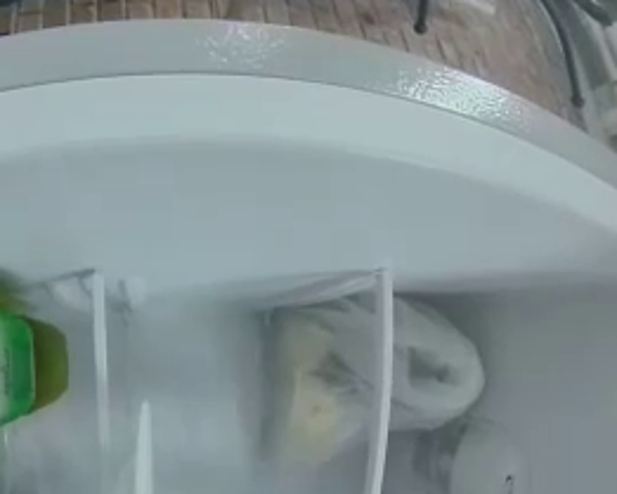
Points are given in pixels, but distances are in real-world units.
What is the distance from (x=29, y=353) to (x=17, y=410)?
4.4 cm

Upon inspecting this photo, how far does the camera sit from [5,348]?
15.1 centimetres

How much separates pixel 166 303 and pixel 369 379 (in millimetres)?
275

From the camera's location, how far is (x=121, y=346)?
1.379 ft

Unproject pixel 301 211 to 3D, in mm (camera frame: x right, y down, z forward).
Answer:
(-2, -13, 145)

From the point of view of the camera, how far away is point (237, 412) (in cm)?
47.7

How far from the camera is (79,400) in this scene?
14.42 inches

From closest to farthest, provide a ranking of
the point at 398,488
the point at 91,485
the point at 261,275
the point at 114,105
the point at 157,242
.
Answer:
the point at 114,105
the point at 157,242
the point at 261,275
the point at 91,485
the point at 398,488

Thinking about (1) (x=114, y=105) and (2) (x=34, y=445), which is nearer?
(1) (x=114, y=105)

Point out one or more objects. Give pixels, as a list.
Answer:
- plate (145, 464)

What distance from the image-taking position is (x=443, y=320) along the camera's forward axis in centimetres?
40.4

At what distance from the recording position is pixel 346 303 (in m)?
0.41

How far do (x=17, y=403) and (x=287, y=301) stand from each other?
31.6cm

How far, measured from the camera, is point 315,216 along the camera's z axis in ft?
0.50

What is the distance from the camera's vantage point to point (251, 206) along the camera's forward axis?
0.14 meters

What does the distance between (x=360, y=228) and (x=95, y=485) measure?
46.8 centimetres

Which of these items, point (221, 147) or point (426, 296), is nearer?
point (221, 147)

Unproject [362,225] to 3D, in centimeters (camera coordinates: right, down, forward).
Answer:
(2.3, -0.9, 17.0)
